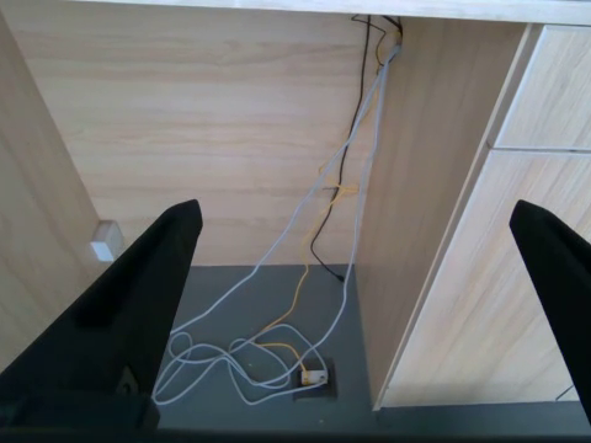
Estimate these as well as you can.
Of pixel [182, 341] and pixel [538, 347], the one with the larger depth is pixel [182, 341].
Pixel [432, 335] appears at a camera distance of 69 cm.
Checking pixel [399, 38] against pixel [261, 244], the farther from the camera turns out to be pixel [261, 244].
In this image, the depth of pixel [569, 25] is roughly 33 cm.
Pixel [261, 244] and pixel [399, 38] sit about 67 cm from each other.
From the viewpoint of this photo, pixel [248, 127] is 96 cm away.
